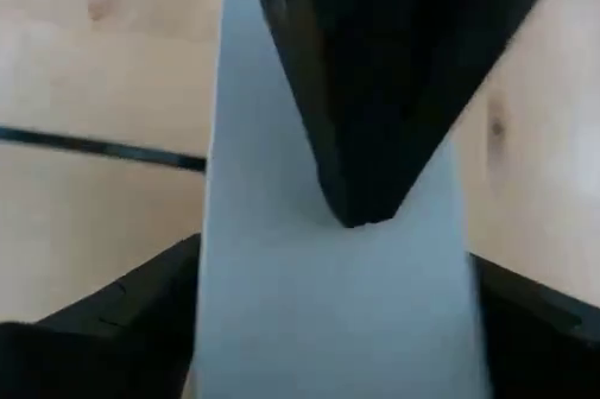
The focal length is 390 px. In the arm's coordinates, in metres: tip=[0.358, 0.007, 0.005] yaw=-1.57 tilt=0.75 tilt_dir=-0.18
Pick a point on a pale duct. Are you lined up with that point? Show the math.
Pale duct: at (314, 292)
Where the gripper would land if it went straight down: (316, 255)
Gap right in the image ≈ -0.010 m
Gap up in the image ≈ -0.015 m
Image right, in the arm's axes = (cos(yaw), sin(yaw)) = (cos(-1.57), sin(-1.57)) = (0.001, -1.000)
Image up, in the arm's axes = (-sin(yaw), cos(yaw)) = (1.000, 0.001)
Move = gap right * image right + gap up * image up = -0.010 * (0.001, -1.000) + (-0.015) * (1.000, 0.001) = (-0.015, 0.010) m
Target = tip + move = (0.358, 0.007) + (-0.015, 0.010) = (0.343, 0.017) m
Distance to move = sqrt((-0.015)^2 + 0.010^2) = 0.018 m
Lined up (within 0.02 m)? 0.018 < 0.02, so yes
